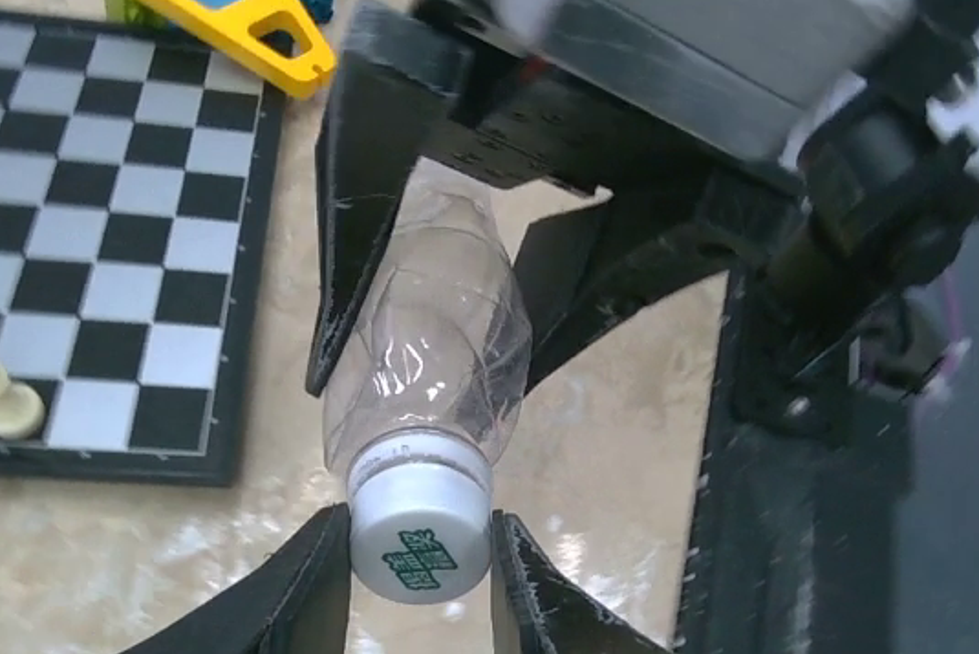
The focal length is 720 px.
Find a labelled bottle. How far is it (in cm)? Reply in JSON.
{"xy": [423, 392], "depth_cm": 16.0}
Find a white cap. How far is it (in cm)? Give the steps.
Pixel: (419, 484)
Edge pixels: (419, 431), (419, 603)
Apparent span = 603 - 431 = 172 px
Physical span ~ 3.5 cm
Depth = focal length * physical span / apparent span = 720 * 3.5 / 172 = 14.7 cm
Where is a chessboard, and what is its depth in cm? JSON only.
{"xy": [70, 213], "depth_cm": 38.8}
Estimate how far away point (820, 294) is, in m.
0.411
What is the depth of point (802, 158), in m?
0.384
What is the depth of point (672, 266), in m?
0.160
